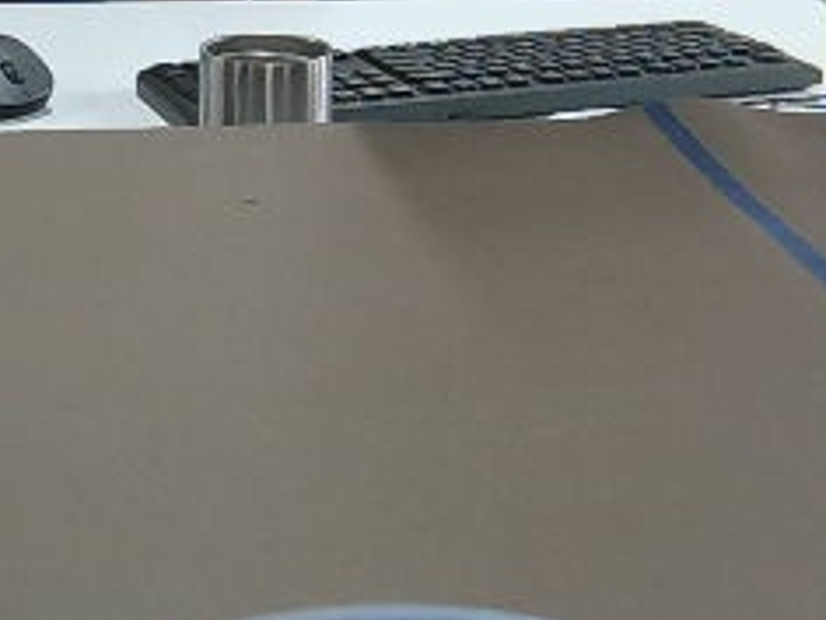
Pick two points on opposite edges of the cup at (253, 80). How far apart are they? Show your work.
Real span: about 5.4 cm
Endpoints: (201, 80), (327, 80)
Span in the image = 327 - 201 = 126 px
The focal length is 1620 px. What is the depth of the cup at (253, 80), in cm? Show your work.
Distance = focal length * real span / span in the image = 1620 * 5.4 / 126 = 69.4 cm
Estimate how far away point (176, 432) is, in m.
0.403
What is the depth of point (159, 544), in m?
0.354
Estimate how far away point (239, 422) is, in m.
0.410
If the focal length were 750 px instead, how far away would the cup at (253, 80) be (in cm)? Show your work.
Distance = focal length * real span / span in the image = 750 * 5.4 / 126 = 32.1 cm
